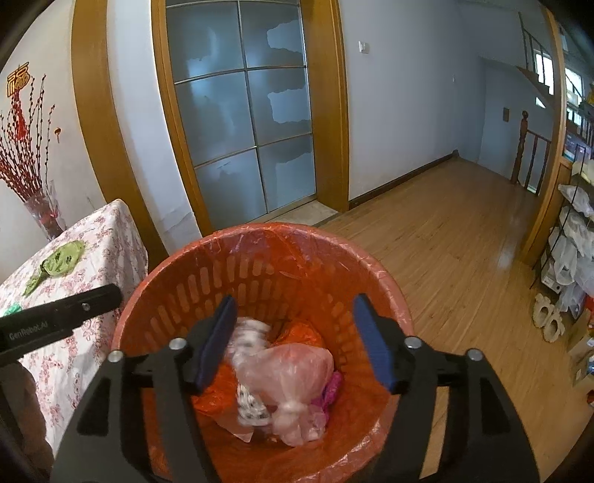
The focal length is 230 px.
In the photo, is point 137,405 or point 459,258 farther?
point 459,258

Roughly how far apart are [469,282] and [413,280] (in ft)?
1.245

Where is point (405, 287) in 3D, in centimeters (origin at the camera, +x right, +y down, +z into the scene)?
(57.6, 23.1, 108.1)

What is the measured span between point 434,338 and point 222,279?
971 mm

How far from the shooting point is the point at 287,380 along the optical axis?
23.5 centimetres

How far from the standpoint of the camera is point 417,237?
138.8cm

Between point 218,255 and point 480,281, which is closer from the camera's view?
point 218,255

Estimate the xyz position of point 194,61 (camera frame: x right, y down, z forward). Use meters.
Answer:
(-0.544, -0.978, 0.841)

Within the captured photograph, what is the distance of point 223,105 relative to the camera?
3.565ft

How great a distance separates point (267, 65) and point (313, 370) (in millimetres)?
1511

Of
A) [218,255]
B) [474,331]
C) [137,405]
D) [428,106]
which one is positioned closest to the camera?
[137,405]

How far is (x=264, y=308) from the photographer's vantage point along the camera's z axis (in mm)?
346

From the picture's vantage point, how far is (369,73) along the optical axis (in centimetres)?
118.9

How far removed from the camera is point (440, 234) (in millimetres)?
1382

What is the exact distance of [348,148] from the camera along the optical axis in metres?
1.394

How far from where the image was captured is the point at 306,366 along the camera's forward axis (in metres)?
0.248

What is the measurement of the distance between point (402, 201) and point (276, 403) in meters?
1.898

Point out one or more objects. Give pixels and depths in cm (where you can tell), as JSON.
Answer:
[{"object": "black-and-white patterned wrapper", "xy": [253, 405], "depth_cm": 21.3}, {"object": "knotted pinkish plastic bag", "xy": [293, 375], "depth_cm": 23.8}, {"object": "wooden floor", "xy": [446, 230], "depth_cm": 141.8}, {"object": "frosted glass door", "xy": [241, 111]}, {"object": "pink-flowered cloth", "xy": [100, 241], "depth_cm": 29.1}, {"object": "orange bin", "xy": [267, 256], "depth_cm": 29.1}]
